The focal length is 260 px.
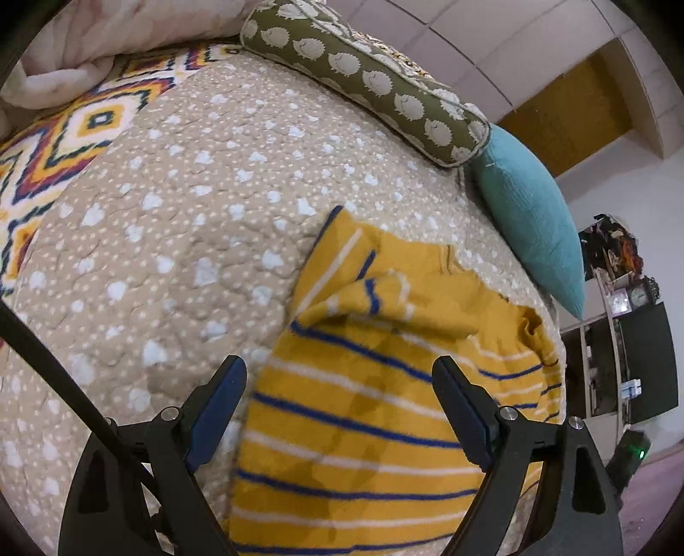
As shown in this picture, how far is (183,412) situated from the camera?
2.67 inches

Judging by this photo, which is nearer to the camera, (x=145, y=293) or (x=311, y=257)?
(x=145, y=293)

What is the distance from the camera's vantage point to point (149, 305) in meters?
0.118

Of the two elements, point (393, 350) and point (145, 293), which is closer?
point (145, 293)

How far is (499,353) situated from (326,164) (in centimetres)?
26.6

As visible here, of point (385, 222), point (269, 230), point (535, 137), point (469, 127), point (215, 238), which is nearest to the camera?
point (215, 238)

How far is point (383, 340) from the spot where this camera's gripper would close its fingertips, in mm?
36

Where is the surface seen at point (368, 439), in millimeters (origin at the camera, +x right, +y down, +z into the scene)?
(16, 86, 131)

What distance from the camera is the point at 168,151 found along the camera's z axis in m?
0.153

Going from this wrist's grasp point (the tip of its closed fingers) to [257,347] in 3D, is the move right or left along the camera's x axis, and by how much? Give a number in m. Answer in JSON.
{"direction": "left", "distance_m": 0.048}

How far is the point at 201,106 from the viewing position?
0.184 metres

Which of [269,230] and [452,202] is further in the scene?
[452,202]

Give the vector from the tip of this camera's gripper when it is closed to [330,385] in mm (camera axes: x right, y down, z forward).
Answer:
(-5, 18, 3)

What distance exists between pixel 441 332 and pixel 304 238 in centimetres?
11.9

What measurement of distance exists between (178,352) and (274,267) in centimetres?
8.2

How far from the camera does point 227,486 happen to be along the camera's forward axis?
10.3 cm

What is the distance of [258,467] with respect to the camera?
0.103 meters

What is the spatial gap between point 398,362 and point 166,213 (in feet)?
0.576

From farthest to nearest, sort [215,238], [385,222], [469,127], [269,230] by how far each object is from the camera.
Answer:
[469,127], [385,222], [269,230], [215,238]

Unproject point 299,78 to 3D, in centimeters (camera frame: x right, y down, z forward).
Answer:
(-5.7, -29.5, 28.1)

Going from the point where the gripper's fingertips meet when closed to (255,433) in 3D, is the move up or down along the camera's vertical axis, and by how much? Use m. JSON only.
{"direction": "down", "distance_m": 0.038}

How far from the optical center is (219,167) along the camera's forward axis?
173mm

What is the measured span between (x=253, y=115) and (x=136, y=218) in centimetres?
16.1

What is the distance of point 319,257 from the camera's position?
163 millimetres

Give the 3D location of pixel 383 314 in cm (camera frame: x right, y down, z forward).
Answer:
(2.5, 1.6, 14.8)

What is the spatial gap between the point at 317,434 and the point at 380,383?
1.87 inches

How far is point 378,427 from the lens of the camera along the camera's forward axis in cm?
13.6
